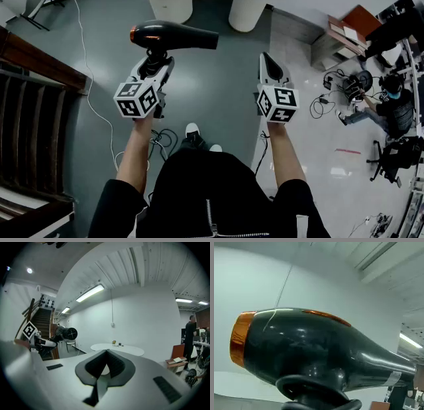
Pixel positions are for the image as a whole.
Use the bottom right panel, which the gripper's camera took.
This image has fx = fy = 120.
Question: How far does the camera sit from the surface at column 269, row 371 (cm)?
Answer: 9.8

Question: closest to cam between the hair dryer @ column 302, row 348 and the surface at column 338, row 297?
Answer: hair dryer @ column 302, row 348

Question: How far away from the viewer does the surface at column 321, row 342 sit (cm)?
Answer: 10.3

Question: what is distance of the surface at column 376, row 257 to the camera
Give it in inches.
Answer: 59.9

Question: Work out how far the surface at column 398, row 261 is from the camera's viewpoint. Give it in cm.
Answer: 124.9

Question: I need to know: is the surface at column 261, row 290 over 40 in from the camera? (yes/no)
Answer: yes

